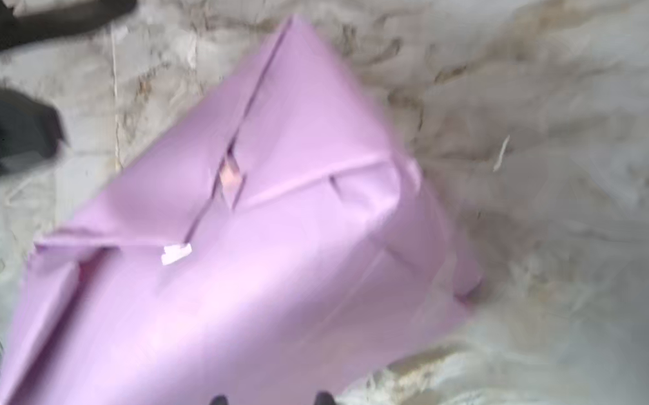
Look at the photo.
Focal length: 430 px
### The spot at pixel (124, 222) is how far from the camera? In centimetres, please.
Its depth is about 13.5 cm.

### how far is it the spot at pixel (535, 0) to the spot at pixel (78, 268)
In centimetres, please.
I'd say 25.4 cm.

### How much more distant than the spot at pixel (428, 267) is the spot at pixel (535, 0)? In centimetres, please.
10.4 cm behind.

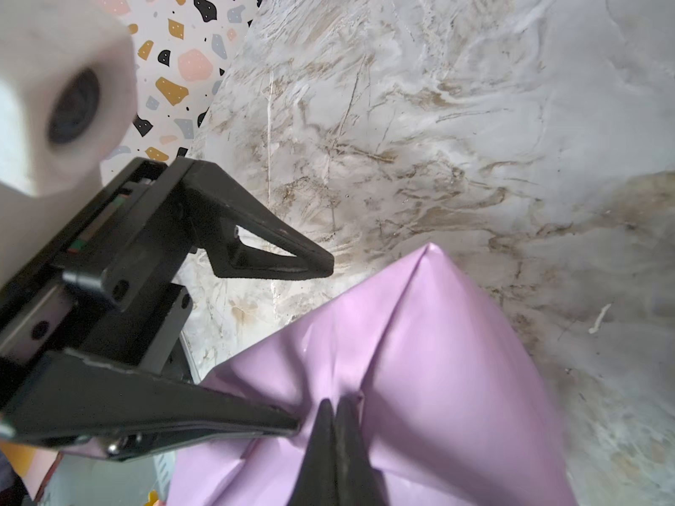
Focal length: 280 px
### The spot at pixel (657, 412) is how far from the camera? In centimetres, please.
Its depth is about 14.0 cm.

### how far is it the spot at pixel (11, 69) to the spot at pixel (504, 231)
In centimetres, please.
I'd say 22.6 cm.

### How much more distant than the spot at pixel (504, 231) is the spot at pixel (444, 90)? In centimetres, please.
5.1 cm behind.

